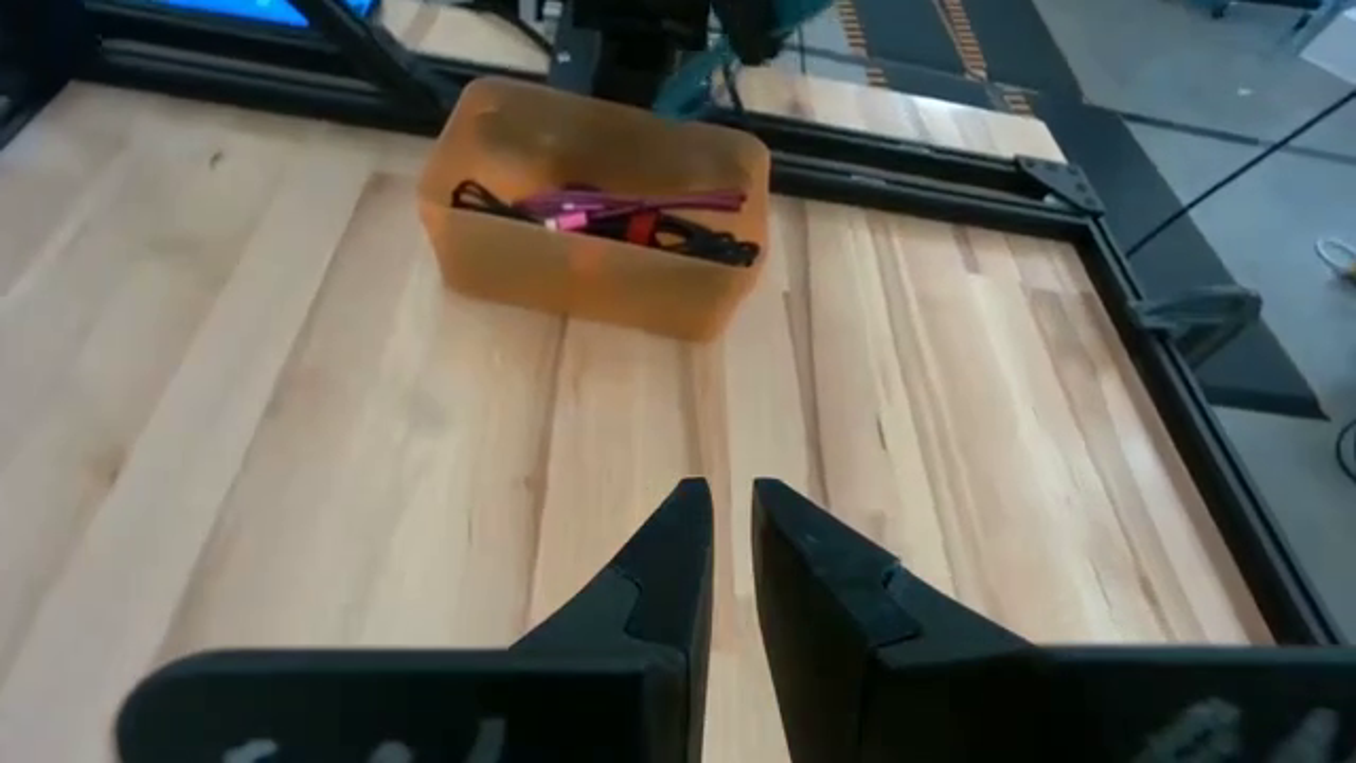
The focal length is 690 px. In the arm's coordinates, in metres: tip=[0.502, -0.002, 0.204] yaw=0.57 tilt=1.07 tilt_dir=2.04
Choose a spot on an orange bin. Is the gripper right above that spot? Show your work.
Orange bin: at (534, 138)
Where the gripper would land: below the picture
Error right in the picture ≈ -0.073 m
Error up in the picture ≈ 0.351 m
Picture right, in the arm's axes = (cos(yaw), sin(yaw)) = (cos(0.57), sin(0.57)) = (0.842, 0.540)
Picture up, in the arm's axes = (-sin(yaw), cos(yaw)) = (-0.540, 0.842)
Move = error right × picture right + error up × picture up = -0.073 × (0.842, 0.540) + 0.351 × (-0.540, 0.842) = (-0.251, 0.256) m
Goal = tip + move = (0.502, -0.002) + (-0.251, 0.256) = (0.251, 0.254) m
Length of the move = √((-0.251)² + 0.256²) = 0.359 m
Lined up (within 0.02 m)? 0.359 ≥ 0.02, so no
